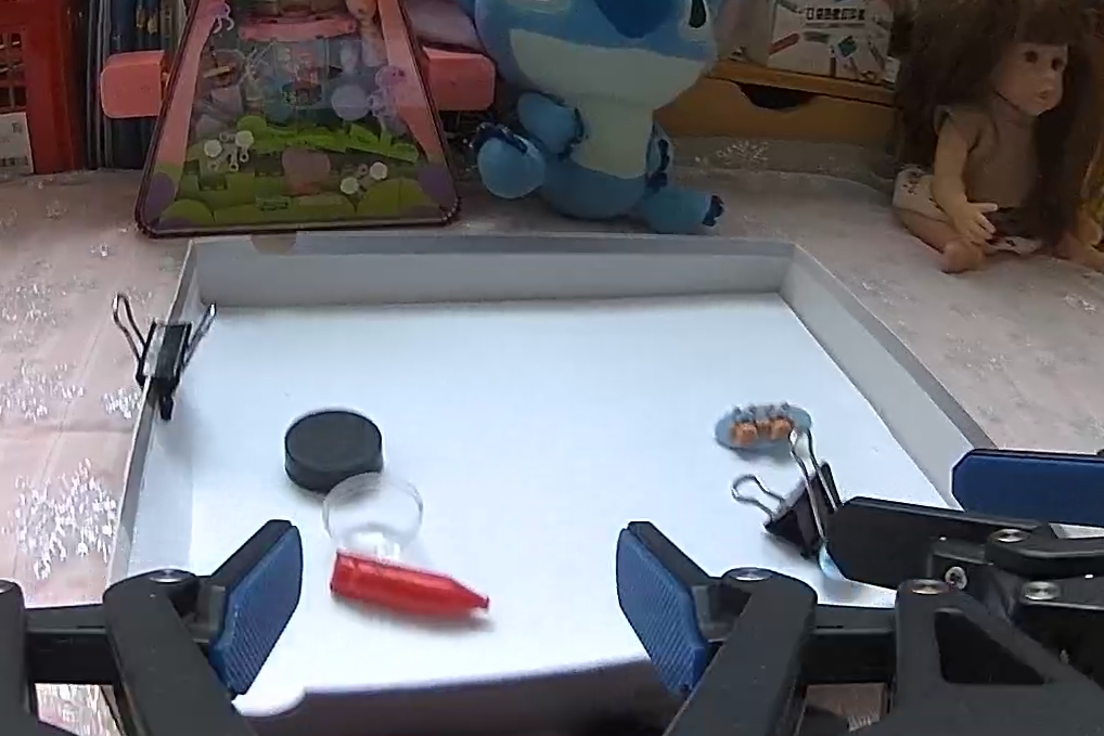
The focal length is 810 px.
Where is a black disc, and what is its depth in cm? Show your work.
Position in the image: (332, 451)
Endpoints: (285, 467), (378, 429)
Apparent span = √((378 - 285)² + (467 - 429)²) = 100 px
Actual span ≈ 3.4 cm
Depth = focal length · actual span / apparent span = 810 · 3.4 / 100 = 27.5 cm
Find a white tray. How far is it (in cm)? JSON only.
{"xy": [883, 353], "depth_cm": 32.9}
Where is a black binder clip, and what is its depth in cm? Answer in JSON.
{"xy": [801, 500], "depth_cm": 25.6}
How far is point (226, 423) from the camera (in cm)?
28.5
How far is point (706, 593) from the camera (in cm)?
10.0
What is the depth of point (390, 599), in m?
0.221
